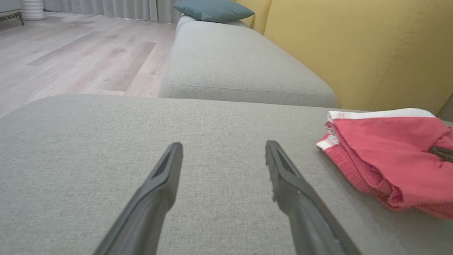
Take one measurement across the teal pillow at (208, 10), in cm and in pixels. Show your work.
Actual size ~ 57.7 cm
Edges: (177, 10), (250, 10)
Size in pixels = 250 - 177 = 73 px
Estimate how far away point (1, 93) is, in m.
1.01
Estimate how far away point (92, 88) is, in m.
1.17
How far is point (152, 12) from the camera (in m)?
3.20
